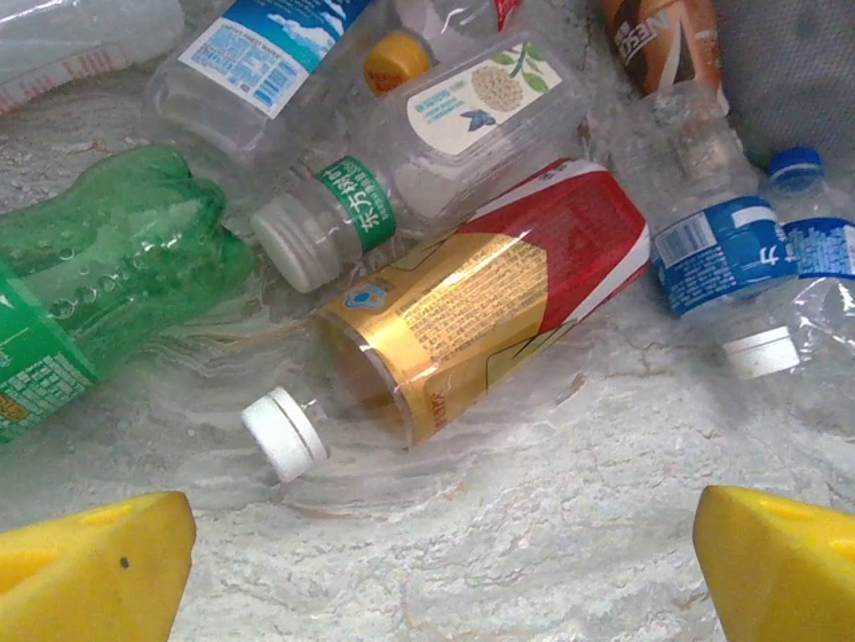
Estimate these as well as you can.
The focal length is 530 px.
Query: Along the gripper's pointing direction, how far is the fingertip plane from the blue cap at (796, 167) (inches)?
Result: 11.2 inches
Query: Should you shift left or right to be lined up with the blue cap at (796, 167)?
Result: right
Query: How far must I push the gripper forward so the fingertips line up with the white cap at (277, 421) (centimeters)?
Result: 7.2 centimeters
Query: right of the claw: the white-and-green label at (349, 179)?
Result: no
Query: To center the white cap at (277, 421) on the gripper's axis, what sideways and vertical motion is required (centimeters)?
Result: left by 5.4 centimeters, then down by 3.3 centimeters
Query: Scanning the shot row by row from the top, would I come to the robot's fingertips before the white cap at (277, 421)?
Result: no
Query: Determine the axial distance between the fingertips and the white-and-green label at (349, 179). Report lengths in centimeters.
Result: 14.8 centimeters
